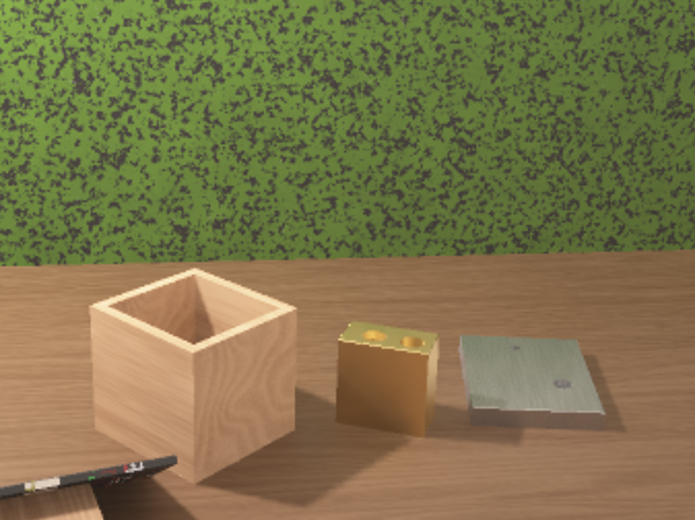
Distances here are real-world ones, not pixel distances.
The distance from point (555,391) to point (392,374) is 128 mm.
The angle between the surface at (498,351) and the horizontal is 0°.
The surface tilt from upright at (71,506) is 90°.
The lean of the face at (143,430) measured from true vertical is 0°.
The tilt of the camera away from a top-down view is 69°.
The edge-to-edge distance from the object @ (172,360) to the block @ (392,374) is 30 mm.
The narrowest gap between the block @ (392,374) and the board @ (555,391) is 25 mm.
